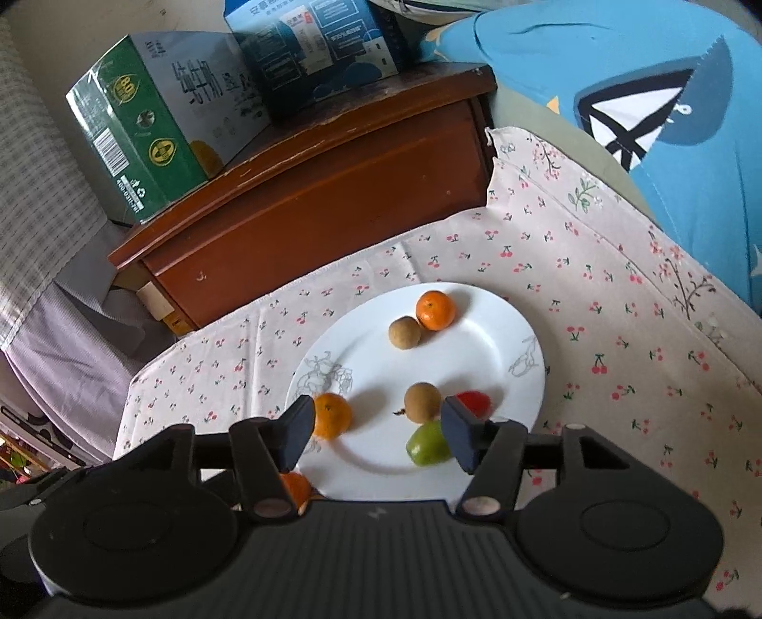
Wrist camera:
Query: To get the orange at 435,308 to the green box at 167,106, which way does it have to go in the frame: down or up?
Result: up
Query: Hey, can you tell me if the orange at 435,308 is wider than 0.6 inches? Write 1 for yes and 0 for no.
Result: 1
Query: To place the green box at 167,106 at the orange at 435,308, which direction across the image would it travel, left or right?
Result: right
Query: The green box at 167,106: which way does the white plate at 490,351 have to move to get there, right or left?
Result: left
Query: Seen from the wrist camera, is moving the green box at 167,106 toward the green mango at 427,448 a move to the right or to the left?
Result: right
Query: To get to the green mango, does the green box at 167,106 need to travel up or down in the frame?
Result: down
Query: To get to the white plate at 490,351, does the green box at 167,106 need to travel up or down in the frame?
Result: down
